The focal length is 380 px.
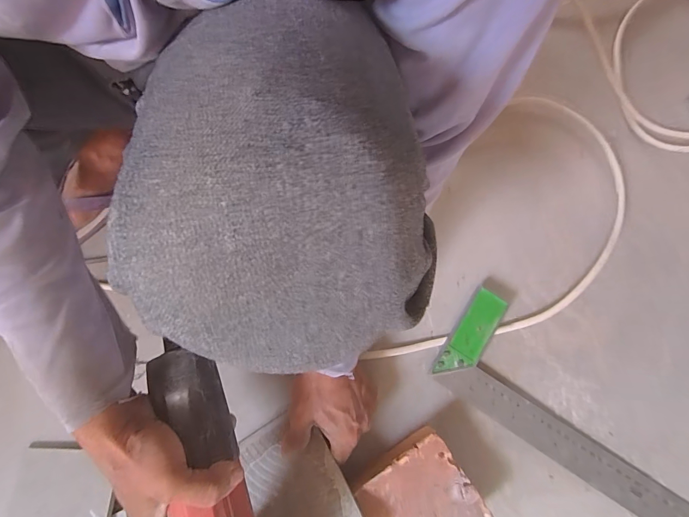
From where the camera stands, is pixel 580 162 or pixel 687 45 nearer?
pixel 580 162

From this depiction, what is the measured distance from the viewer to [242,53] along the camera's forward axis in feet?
0.401

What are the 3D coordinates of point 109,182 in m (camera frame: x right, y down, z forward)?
(-0.304, -0.098, 0.468)

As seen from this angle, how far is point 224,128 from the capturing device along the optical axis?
9.9 centimetres

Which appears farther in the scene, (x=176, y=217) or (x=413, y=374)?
(x=413, y=374)

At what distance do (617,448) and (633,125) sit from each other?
42.3 centimetres

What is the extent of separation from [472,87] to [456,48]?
0.084 feet

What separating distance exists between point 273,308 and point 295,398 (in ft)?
1.002

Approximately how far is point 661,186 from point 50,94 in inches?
28.75

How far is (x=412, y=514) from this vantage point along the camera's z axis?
37.4 cm

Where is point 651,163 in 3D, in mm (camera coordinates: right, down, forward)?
(424, -132, 553)

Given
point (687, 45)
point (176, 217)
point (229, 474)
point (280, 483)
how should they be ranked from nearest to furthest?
1. point (176, 217)
2. point (229, 474)
3. point (280, 483)
4. point (687, 45)

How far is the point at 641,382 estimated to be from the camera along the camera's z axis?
0.461 metres

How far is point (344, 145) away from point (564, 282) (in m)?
0.477

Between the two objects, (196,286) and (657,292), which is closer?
(196,286)

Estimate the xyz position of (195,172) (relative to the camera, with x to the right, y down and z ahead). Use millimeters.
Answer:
(-39, -22, 96)

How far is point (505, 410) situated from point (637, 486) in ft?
0.491

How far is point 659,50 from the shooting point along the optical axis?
0.593 metres

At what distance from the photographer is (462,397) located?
0.448 metres

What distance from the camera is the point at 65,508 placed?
15.37 inches

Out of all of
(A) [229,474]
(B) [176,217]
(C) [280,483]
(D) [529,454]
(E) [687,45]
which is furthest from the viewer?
(E) [687,45]

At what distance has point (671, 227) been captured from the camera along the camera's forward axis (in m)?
0.534

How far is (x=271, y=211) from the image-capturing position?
0.321 ft
